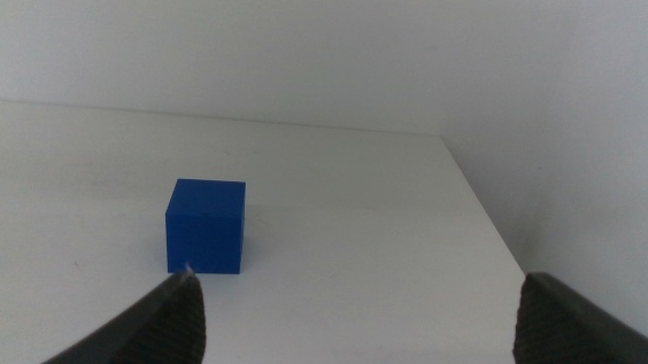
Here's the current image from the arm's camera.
Looking at the blue cube at 207,225, how wide is it? Answer in inches. Reply in plain English.
Answer: Best guess: 2.1 inches.
How far from the camera would you say the blue cube at 207,225 is? Answer in inches. Reply in plain English.
Answer: I'd say 14.3 inches.
